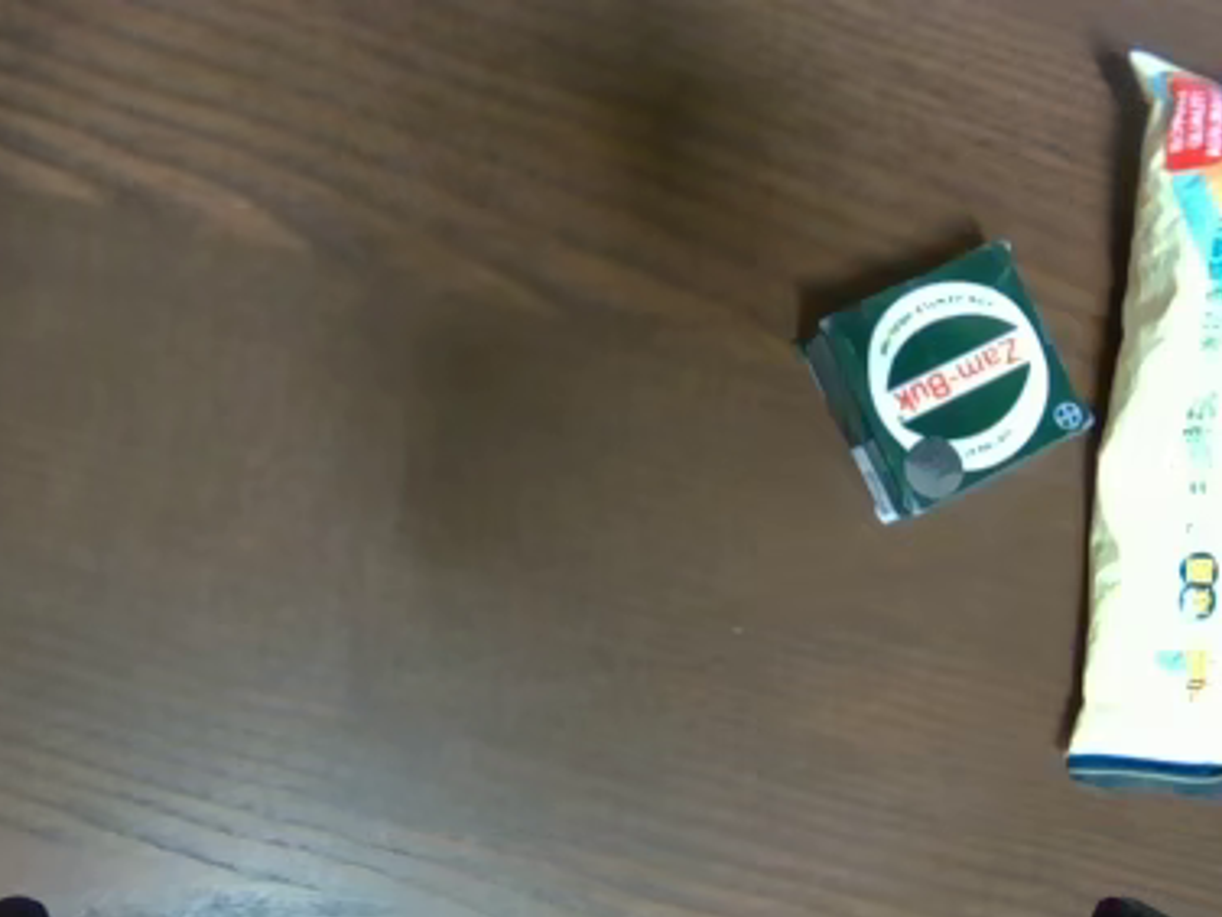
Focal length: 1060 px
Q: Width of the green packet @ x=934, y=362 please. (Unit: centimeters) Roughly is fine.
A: 6 centimetres.
